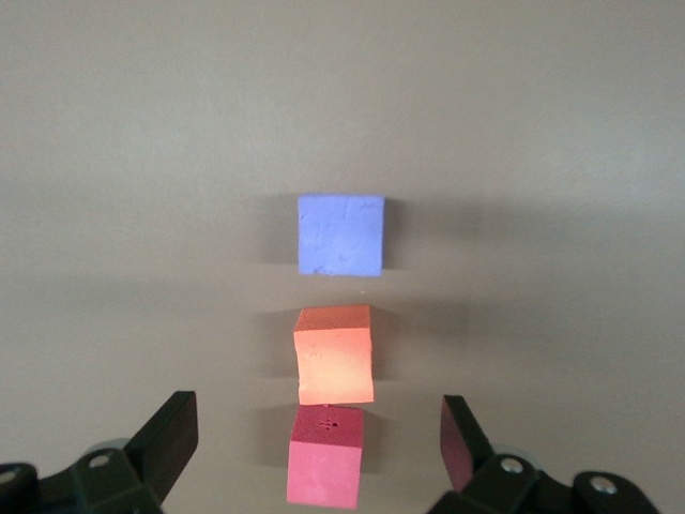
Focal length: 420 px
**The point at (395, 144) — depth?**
That's 34.6 centimeters.

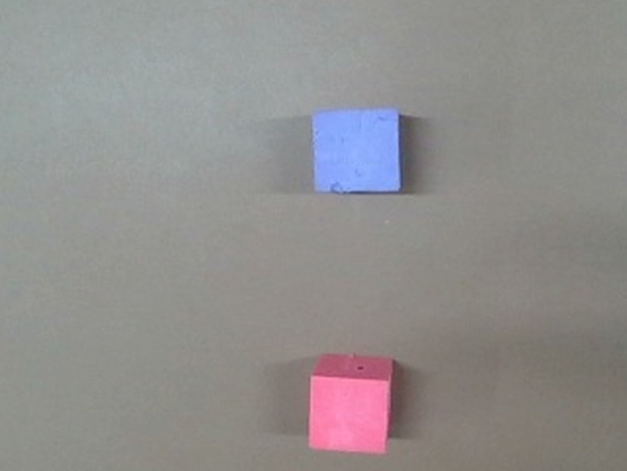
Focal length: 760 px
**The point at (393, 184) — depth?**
That's 55.3 centimeters.

